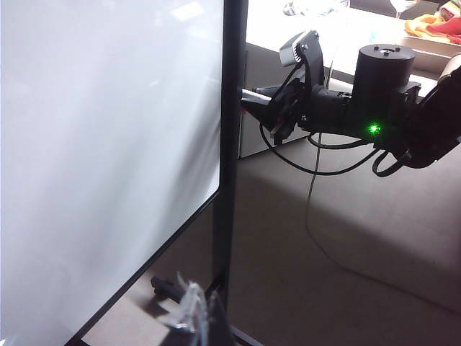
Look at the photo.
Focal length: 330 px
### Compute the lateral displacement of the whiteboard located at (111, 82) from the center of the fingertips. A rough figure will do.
11 centimetres to the left

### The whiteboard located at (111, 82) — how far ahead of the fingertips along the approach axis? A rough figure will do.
24 centimetres

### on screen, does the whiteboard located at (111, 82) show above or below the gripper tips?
above

